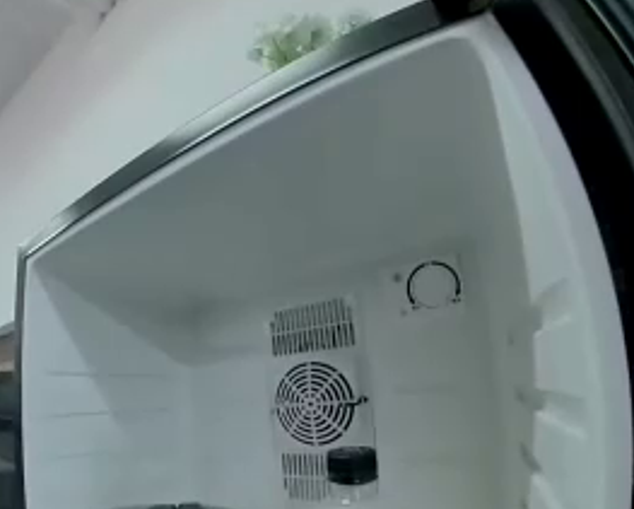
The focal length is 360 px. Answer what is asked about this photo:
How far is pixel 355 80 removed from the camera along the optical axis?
176 millimetres

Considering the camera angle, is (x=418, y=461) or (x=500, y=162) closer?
(x=500, y=162)

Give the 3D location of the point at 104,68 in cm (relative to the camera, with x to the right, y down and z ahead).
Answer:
(-82.4, -83.6, 132.5)

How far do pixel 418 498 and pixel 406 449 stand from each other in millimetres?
45

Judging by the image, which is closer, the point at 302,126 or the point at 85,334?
the point at 302,126

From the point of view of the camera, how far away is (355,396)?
13.42 inches

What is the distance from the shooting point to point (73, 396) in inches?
10.69

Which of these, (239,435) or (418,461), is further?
(239,435)

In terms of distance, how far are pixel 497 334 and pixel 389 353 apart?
0.096m

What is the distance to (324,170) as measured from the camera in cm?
22.7

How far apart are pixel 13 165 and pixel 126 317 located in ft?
6.572

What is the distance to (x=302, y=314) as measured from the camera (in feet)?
1.267

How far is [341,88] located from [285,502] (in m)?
0.370

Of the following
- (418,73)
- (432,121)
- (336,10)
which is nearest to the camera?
(418,73)

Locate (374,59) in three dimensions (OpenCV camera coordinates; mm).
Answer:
(30, -90, 172)

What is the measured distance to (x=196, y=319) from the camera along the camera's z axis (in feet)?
1.429

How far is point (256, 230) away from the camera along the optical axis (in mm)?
283

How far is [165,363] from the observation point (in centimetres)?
39.3

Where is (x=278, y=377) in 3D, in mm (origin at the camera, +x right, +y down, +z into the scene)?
(-37, 130, 376)

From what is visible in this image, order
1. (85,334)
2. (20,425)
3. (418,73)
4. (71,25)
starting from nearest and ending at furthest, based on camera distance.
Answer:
(418,73) → (20,425) → (85,334) → (71,25)

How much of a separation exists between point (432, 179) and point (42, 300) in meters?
0.335

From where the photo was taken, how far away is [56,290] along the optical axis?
288mm

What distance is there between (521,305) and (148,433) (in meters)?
0.367
